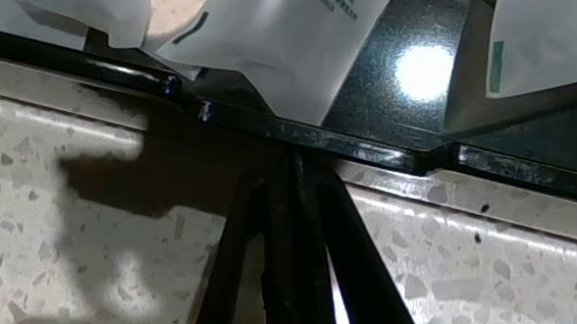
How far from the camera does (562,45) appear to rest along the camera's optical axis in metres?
0.159

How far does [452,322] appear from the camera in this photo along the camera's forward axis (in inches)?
6.02

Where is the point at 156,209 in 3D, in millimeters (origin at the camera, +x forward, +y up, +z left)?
(157, -11, 32)

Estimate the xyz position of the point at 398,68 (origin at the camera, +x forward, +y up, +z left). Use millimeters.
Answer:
(166, 22, -26)

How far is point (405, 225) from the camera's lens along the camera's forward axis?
0.157 meters

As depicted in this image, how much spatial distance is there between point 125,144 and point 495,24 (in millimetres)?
92

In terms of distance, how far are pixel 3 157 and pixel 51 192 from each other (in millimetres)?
15

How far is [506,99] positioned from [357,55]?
0.037m

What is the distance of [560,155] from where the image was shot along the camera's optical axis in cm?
16.2

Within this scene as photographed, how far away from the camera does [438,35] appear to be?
6.58 inches

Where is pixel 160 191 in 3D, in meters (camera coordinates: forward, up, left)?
(0.158, -0.007, 0.031)

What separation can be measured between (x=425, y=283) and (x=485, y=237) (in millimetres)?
17

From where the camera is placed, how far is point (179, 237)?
0.512 feet

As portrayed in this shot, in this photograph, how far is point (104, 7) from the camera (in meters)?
0.156

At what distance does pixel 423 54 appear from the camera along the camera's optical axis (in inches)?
6.54

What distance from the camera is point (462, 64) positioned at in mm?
167

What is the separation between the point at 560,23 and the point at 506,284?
61 mm
